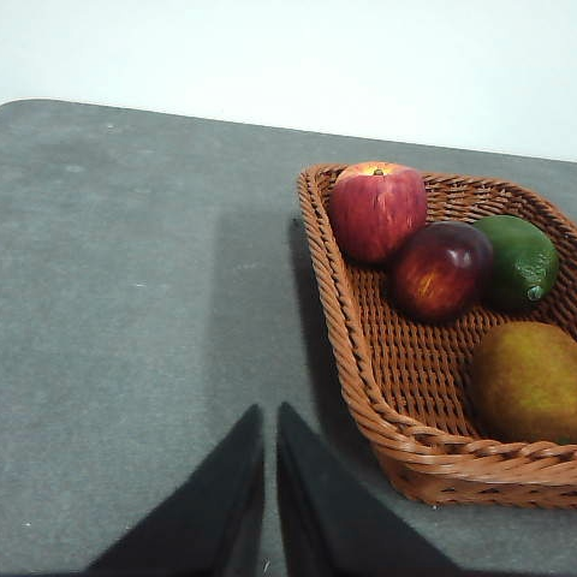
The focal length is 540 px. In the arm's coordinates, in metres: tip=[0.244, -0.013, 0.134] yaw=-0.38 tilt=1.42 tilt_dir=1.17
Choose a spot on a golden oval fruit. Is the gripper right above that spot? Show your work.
Golden oval fruit: at (537, 382)
Where the gripper would land: below the picture
Offset right in the picture: about 0.133 m
Offset up in the picture: about 0.111 m
Picture right, in the arm's axes = (cos(yaw), sin(yaw)) = (cos(-0.38), sin(-0.38)) = (0.929, -0.371)
Picture up, in the arm's axes = (-sin(yaw), cos(yaw)) = (0.371, 0.929)
Move = offset right * picture right + offset up * picture up = 0.133 * (0.929, -0.371) + 0.111 * (0.371, 0.929) = (0.165, 0.054) m
New position = tip + move = (0.244, -0.013) + (0.165, 0.054) = (0.409, 0.041) m
Distance to move = sqrt(0.165^2 + 0.054^2) = 0.174 m
Lined up (within 0.02 m)? 0.174 >= 0.02, so no
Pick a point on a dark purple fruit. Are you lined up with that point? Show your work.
Dark purple fruit: at (441, 271)
Where the gripper would land: below the picture
Offset right in the picture: about 0.107 m
Offset up in the picture: about 0.196 m
Picture right, in the arm's axes = (cos(yaw), sin(yaw)) = (cos(-0.38), sin(-0.38)) = (0.929, -0.371)
Picture up, in the arm's axes = (-sin(yaw), cos(yaw)) = (0.371, 0.929)
Move = offset right * picture right + offset up * picture up = 0.107 * (0.929, -0.371) + 0.196 * (0.371, 0.929) = (0.172, 0.142) m
New position = tip + move = (0.244, -0.013) + (0.172, 0.142) = (0.416, 0.129) m
Distance to move = sqrt(0.172^2 + 0.142^2) = 0.223 m
Lined up (within 0.02 m)? 0.223 >= 0.02, so no
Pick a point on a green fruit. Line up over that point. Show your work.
Green fruit: at (517, 260)
Where the gripper would land: below the picture
Offset right in the picture: about 0.164 m
Offset up in the picture: about 0.222 m
Picture right, in the arm's axes = (cos(yaw), sin(yaw)) = (cos(-0.38), sin(-0.38)) = (0.929, -0.371)
Picture up, in the arm's axes = (-sin(yaw), cos(yaw)) = (0.371, 0.929)
Move = offset right * picture right + offset up * picture up = 0.164 * (0.929, -0.371) + 0.222 * (0.371, 0.929) = (0.235, 0.145) m
New position = tip + move = (0.244, -0.013) + (0.235, 0.145) = (0.479, 0.132) m
Distance to move = sqrt(0.235^2 + 0.145^2) = 0.276 m
Already lined up (within 0.02 m)? 0.276 >= 0.02, so no
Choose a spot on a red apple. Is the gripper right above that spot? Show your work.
Red apple: at (376, 210)
Where the gripper would land: below the picture
Offset right in the picture: about 0.076 m
Offset up in the picture: about 0.254 m
Picture right, in the arm's axes = (cos(yaw), sin(yaw)) = (cos(-0.38), sin(-0.38)) = (0.929, -0.371)
Picture up, in the arm's axes = (-sin(yaw), cos(yaw)) = (0.371, 0.929)
Move = offset right * picture right + offset up * picture up = 0.076 * (0.929, -0.371) + 0.254 * (0.371, 0.929) = (0.165, 0.208) m
New position = tip + move = (0.244, -0.013) + (0.165, 0.208) = (0.409, 0.195) m
Distance to move = sqrt(0.165^2 + 0.208^2) = 0.265 m
Lined up (within 0.02 m)? 0.265 >= 0.02, so no
